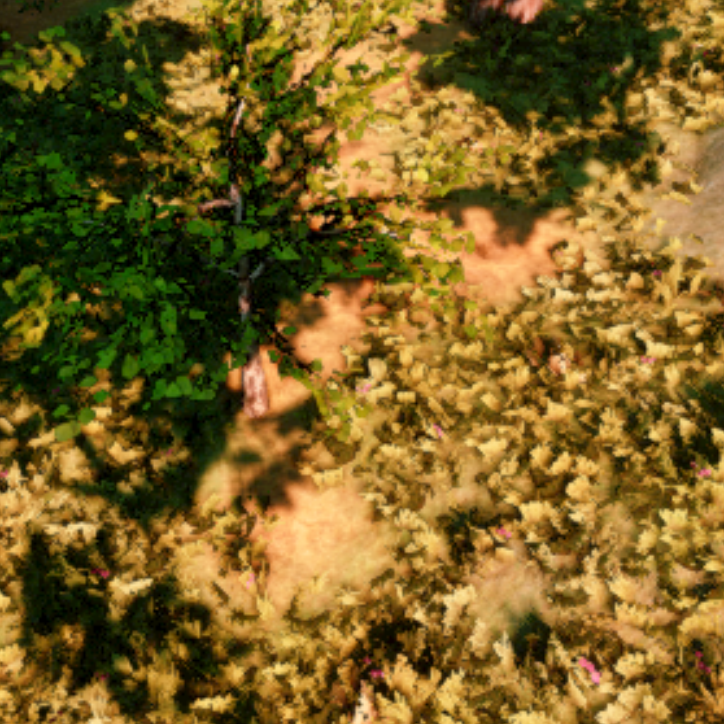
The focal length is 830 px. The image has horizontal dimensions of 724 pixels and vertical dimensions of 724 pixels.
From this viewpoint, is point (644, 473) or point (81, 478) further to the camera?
point (81, 478)

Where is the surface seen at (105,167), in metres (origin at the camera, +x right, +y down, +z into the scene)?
(-3.66, -2.80, 11.42)

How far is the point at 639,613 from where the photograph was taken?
7.07m

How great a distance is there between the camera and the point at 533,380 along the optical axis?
878 centimetres

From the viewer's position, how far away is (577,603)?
730 cm

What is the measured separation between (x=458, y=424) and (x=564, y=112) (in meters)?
5.40

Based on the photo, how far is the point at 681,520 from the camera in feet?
23.8

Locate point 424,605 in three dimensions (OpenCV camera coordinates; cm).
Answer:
(55, 213, 790)

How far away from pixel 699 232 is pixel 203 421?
6.16 m

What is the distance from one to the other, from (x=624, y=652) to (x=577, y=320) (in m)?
3.70

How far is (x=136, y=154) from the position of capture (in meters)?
11.6

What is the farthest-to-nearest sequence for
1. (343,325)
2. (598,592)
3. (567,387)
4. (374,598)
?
(343,325), (567,387), (374,598), (598,592)

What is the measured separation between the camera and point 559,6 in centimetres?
1277

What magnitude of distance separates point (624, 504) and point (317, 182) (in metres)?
3.92

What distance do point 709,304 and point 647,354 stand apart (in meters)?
1.10

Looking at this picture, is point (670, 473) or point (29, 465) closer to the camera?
point (670, 473)

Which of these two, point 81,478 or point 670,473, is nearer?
point 670,473

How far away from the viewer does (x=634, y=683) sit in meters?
7.01

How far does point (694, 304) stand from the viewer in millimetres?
9377

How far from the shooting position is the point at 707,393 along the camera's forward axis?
8.31 meters

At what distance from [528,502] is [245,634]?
2.87 meters

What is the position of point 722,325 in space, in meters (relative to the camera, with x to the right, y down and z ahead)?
(3.78, -0.44, 8.86)

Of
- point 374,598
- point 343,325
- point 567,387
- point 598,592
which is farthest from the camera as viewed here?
point 343,325
